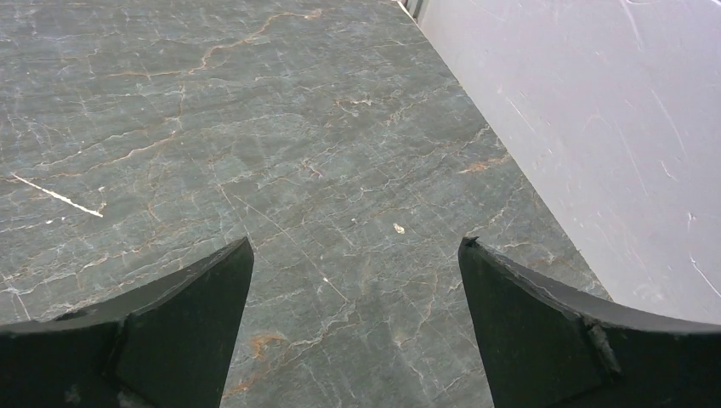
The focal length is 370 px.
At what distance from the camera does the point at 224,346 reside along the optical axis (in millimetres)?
119

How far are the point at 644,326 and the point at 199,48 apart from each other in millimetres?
405

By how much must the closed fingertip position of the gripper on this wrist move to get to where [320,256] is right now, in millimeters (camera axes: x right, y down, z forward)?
(-24, 18, 99)

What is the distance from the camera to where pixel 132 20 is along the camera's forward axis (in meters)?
0.368

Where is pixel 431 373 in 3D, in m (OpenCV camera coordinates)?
(0.043, 0.100, 0.217)

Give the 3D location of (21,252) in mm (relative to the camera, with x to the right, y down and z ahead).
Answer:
(-194, 27, 210)

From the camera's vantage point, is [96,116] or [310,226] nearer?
[310,226]

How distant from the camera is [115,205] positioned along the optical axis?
0.789 feet

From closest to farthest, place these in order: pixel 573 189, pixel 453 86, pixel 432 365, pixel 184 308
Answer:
pixel 184 308 → pixel 432 365 → pixel 573 189 → pixel 453 86

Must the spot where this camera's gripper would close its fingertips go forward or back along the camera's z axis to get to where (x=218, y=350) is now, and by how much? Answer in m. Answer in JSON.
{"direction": "back", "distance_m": 0.036}

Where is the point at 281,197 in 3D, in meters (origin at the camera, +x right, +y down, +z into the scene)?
(-0.057, -0.006, 0.272)

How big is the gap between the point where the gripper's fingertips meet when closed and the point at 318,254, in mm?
105

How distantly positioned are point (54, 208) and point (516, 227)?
1.085 feet

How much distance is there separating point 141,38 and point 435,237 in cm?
33.5

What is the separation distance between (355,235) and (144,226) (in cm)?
14.0

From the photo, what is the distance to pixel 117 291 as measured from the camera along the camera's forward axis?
0.680 feet

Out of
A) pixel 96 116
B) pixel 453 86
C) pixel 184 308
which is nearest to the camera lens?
pixel 184 308

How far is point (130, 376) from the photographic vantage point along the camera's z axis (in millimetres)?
70

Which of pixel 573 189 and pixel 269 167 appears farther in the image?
pixel 573 189

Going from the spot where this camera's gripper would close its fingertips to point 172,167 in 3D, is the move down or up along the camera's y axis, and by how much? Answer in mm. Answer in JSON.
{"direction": "up", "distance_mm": 44}

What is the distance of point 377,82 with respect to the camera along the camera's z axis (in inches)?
15.33

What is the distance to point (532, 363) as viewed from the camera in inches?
3.46

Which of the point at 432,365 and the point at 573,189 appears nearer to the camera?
the point at 432,365

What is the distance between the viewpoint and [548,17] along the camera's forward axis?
1.155ft

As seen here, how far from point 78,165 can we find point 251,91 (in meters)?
0.149

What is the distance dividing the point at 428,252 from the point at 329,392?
0.118m

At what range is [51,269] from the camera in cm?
20.7
